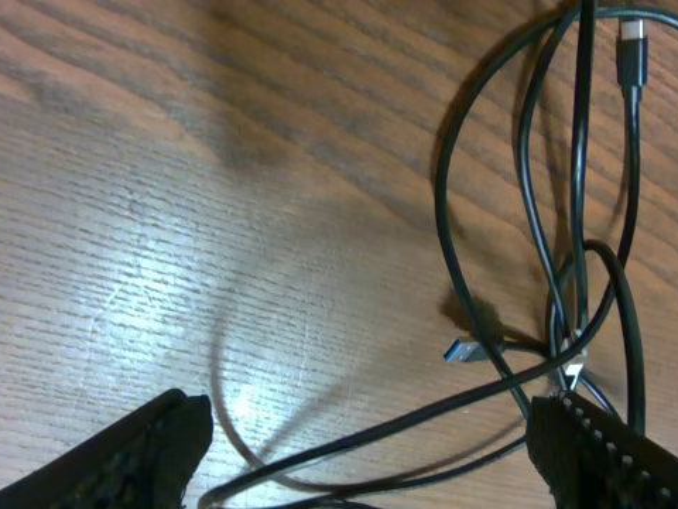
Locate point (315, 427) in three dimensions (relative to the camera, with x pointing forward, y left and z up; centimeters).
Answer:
(21.8, 1.1, -8.2)

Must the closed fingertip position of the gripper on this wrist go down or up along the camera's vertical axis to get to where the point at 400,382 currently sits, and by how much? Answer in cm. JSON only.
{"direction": "down", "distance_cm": 2.7}

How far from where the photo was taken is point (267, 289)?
0.191m

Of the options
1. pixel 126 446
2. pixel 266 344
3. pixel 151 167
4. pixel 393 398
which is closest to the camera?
pixel 126 446

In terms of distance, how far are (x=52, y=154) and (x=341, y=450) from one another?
17.5cm

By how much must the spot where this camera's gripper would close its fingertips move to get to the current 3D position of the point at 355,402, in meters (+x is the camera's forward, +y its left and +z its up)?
(0.122, -0.002, -0.036)

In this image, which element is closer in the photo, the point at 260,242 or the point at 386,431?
the point at 260,242

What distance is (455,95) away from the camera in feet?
0.583

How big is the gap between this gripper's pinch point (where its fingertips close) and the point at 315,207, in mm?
104

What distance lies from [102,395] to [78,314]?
0.122 feet

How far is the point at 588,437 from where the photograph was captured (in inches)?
2.95

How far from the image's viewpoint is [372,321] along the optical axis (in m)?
0.205

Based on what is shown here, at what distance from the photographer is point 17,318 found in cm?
17.9

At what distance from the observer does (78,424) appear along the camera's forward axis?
0.198 meters

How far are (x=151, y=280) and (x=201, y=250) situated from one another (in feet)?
0.073

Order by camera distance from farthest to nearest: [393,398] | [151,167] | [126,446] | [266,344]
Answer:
[393,398] > [266,344] > [151,167] > [126,446]

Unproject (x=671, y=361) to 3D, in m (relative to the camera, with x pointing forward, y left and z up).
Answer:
(0.246, -0.189, -0.061)

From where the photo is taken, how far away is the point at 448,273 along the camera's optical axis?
20.3 centimetres

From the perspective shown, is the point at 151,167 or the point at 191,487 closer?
the point at 151,167

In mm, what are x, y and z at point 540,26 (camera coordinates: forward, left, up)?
(173, -78, 89)

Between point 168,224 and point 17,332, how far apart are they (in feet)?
0.233

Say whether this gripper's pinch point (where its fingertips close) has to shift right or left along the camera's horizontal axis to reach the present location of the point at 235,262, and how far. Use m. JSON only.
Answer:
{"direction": "left", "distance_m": 0.047}

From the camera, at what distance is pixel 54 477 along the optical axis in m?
0.063

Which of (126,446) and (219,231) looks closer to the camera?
(126,446)

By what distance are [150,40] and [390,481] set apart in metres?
0.225

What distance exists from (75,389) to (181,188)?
9.5 cm

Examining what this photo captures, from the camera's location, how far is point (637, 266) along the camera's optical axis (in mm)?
220
